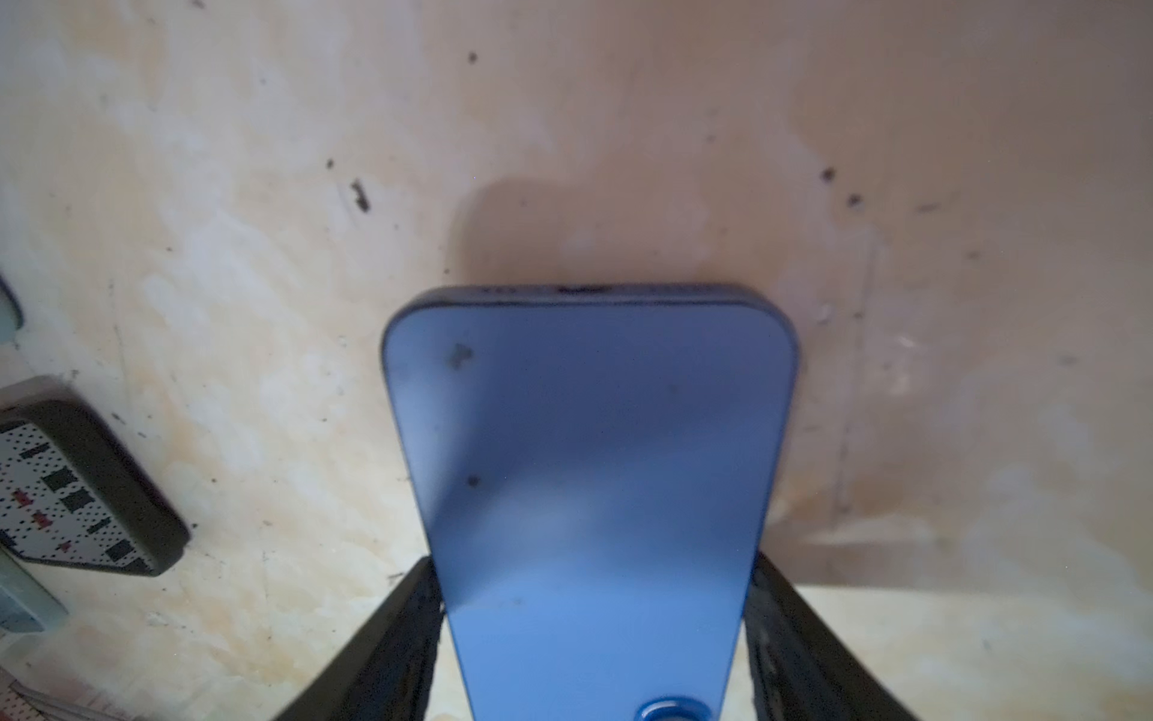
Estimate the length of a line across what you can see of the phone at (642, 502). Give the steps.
True size ≈ 6.6 cm
Edge pixels: (417, 502), (767, 502)
Size in pixels = 767 - 417 = 350 px
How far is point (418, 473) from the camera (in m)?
0.075
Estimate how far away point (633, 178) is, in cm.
6.7
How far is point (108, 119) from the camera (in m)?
0.091
